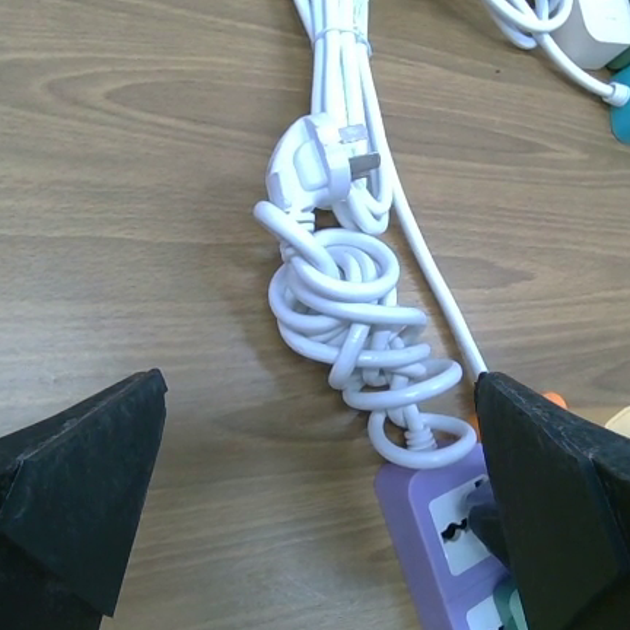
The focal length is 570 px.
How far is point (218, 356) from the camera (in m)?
0.249
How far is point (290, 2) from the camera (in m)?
0.293
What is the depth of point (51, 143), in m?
0.236
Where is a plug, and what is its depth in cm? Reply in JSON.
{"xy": [314, 166], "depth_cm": 21.8}
